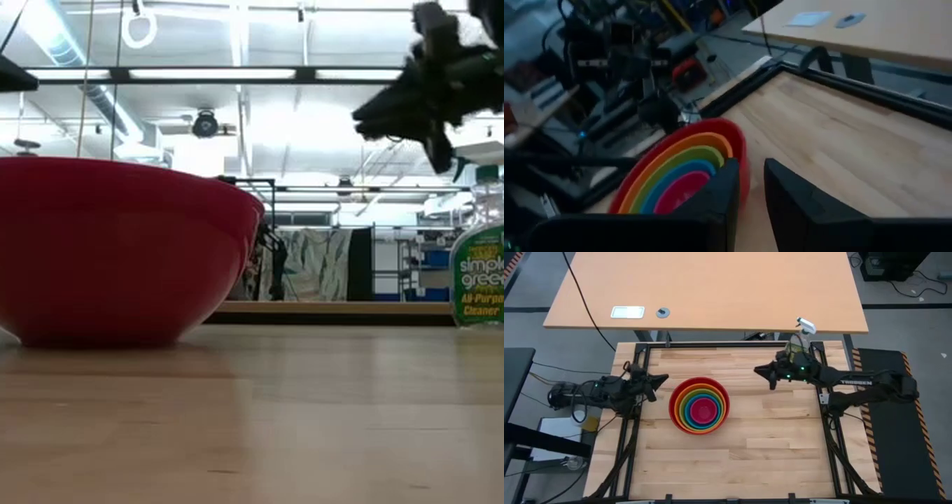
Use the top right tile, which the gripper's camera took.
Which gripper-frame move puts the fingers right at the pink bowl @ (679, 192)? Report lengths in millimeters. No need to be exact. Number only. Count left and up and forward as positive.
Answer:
[101, -196, 240]
